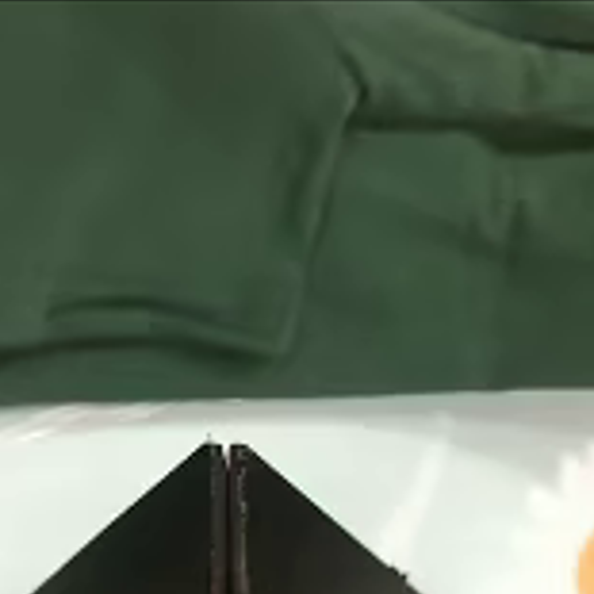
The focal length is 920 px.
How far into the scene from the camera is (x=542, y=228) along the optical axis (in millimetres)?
393

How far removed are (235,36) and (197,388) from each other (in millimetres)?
118

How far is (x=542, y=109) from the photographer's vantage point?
1.274 ft

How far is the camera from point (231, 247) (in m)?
0.31

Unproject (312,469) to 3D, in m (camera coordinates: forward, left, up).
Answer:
(0.334, -0.006, -0.063)

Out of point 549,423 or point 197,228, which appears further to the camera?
point 549,423

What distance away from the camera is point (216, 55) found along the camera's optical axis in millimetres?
305

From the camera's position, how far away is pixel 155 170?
295 millimetres

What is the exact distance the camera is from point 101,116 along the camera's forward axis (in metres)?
0.28

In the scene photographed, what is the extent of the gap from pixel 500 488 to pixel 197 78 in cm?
21.0

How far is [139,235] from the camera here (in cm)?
29.3

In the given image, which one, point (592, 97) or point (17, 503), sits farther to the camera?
point (592, 97)

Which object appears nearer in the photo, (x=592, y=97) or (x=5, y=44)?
(x=5, y=44)

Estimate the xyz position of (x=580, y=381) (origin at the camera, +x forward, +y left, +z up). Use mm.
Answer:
(412, -125, -37)

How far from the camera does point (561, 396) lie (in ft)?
1.33

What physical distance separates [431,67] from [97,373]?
17.2 centimetres

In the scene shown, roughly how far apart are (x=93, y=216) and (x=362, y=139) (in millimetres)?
108

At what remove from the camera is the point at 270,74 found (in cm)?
31.6

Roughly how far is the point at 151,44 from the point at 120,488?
0.14 metres

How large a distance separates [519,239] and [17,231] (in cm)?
20.9

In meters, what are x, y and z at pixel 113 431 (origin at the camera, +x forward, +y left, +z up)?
(0.291, 0.059, -0.043)
